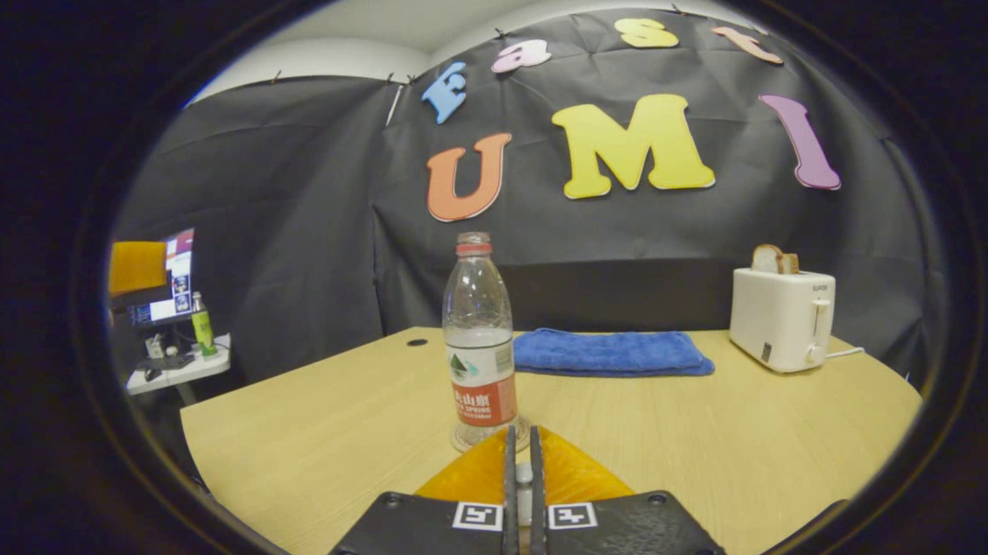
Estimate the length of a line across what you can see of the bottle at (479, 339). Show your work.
Physical size ~ 5.8 cm
Edges: (445, 343), (513, 337)
Size in the image = sqrt((513 - 445)**2 + (343 - 337)**2) = 68 px
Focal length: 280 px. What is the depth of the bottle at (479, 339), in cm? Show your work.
Depth = focal length * physical size / size in the image = 280 * 5.8 / 68 = 23.9 cm
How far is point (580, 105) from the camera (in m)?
0.555
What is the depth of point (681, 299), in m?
0.540
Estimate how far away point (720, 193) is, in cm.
44.2
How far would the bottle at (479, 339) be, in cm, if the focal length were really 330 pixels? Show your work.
Depth = focal length * physical size / size in the image = 330 * 5.8 / 68 = 28.1 cm
